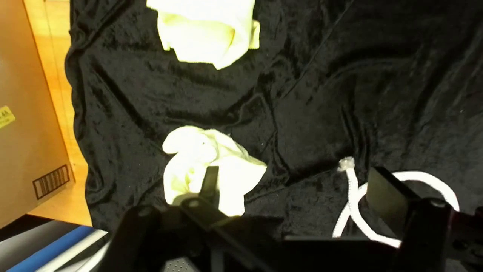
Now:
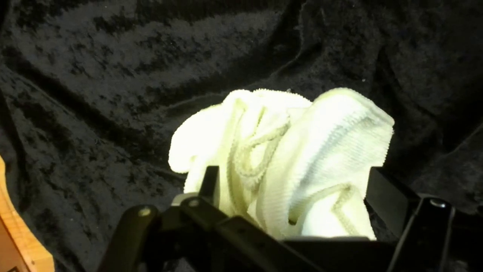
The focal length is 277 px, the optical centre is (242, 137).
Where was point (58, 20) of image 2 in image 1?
[124, 52]
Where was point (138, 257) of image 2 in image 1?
on the gripper
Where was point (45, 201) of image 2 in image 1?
[91, 138]
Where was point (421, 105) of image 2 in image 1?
[285, 162]
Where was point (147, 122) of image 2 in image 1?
[157, 120]
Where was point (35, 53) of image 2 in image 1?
[107, 63]
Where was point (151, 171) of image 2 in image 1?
[152, 144]
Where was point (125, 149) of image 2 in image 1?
[142, 130]
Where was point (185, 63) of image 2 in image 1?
[184, 101]
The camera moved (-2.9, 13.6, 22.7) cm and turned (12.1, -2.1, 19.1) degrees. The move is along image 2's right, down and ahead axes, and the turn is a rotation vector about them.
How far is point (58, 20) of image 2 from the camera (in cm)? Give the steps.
Match in image 1: (124, 52)
Lens distortion: small
With the camera's turn undone = (124, 52) rotated by (-12.1, 2.1, -19.1) degrees = (128, 152)
Parallax in y = 152 - 20 = 132 px
Pixels from centre = 152 - 137 = 15 px
Depth = (focal length · move down - pixels from centre · move ahead) / parallax = (277 · 13.6 - 15 · 22.7) / 132 = (3767.2 - 340.5) / 132 = 3426.7 / 132 = 26.0 cm
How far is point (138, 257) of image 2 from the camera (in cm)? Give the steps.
Match in image 1: it moves with the camera, so can't triangulate
Estimated depth ≈ 8.5 cm
